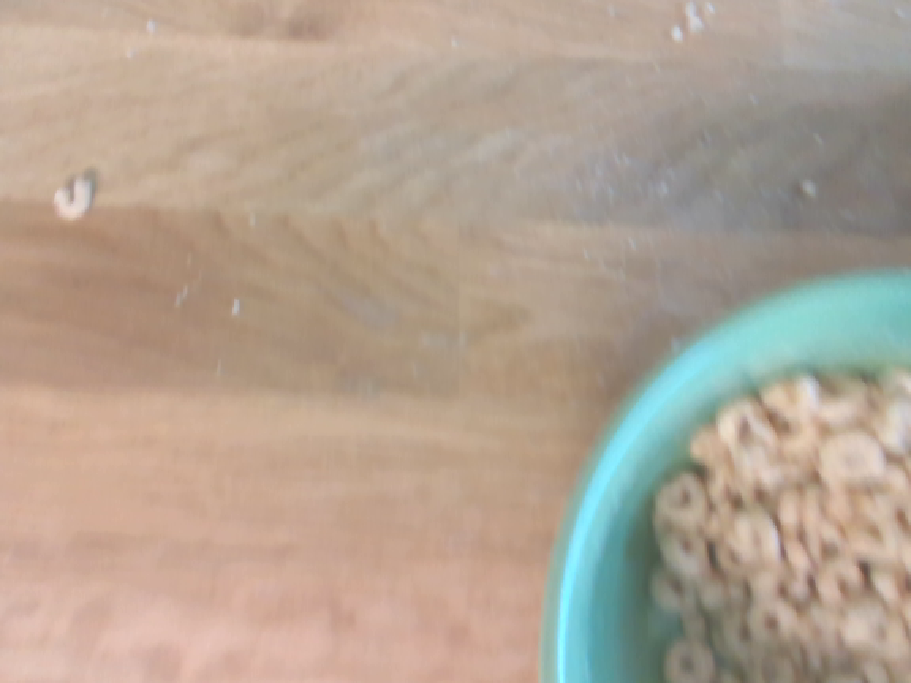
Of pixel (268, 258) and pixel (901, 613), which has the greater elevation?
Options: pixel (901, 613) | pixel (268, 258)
pixel (901, 613)
